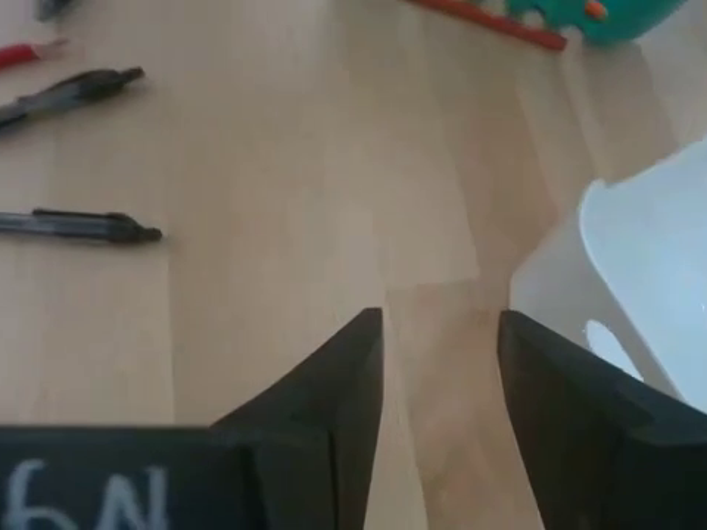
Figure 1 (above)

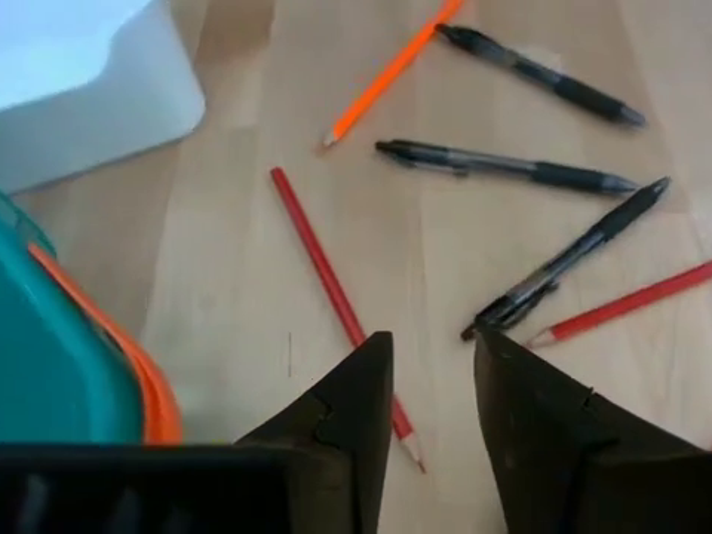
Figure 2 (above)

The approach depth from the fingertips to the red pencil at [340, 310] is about 11.5 centimeters.
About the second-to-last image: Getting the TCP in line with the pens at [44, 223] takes 15.6 centimeters to the left and 0.3 centimeters up.
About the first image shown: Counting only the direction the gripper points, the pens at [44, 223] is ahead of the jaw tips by 9.5 centimeters.
